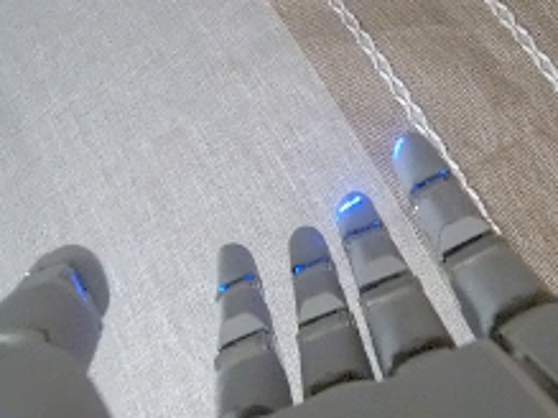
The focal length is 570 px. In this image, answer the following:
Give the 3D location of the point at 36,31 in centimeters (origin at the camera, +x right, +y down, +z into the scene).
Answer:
(-30.0, -20.2, 75.4)

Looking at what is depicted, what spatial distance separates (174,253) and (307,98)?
0.636 feet

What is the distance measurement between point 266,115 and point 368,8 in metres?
0.138

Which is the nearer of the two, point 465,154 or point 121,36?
point 465,154

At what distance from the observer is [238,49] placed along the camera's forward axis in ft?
2.017

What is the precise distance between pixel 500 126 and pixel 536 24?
0.090 meters

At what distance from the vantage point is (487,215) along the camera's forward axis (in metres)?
0.463

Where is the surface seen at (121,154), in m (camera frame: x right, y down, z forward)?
(-0.170, -0.053, 0.644)

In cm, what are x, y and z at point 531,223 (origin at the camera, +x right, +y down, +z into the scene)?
(20.5, 1.1, 44.8)

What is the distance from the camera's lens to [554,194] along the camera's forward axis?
0.447 meters

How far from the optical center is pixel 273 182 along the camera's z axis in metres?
0.555

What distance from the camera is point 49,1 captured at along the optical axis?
0.759 m

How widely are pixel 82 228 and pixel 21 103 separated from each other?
0.629 ft

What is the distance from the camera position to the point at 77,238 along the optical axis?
2.092 feet

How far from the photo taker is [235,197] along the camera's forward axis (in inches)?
22.41

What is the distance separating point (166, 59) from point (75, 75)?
0.129 metres

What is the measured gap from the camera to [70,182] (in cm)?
66.4

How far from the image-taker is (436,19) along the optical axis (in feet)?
1.736

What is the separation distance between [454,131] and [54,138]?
0.458 meters
